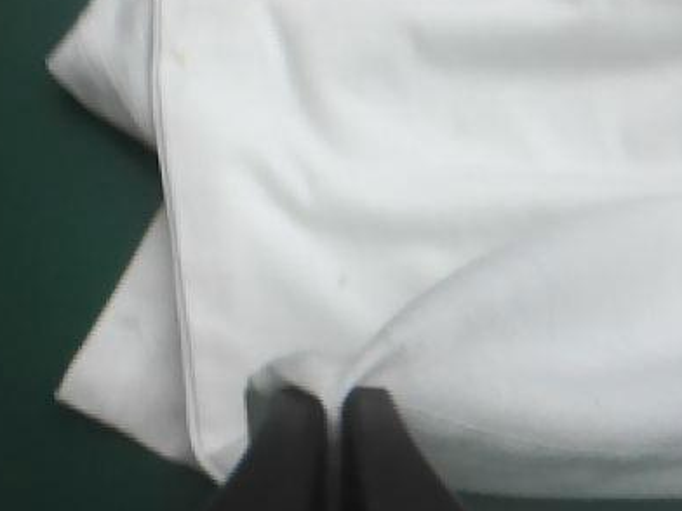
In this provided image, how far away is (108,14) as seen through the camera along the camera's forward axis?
0.287m

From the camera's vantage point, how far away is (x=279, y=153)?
0.274 metres

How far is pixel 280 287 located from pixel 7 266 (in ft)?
0.294

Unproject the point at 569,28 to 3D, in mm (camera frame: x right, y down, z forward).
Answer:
(78, -77, 291)

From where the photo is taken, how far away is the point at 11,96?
296mm

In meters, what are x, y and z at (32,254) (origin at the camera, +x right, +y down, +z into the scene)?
(-0.099, 0.000, 0.277)

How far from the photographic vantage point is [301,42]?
0.287 metres

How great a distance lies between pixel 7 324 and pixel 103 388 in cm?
3.8

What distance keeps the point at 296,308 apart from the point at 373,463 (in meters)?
0.165

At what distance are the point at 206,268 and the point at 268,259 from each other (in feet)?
0.064

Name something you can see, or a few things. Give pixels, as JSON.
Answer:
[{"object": "T-shirt", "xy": [512, 197]}]

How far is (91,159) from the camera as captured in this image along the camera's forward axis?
29.0 centimetres

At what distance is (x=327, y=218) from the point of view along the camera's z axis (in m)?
0.267

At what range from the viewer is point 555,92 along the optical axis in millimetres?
290

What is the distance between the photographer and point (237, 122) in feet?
0.901
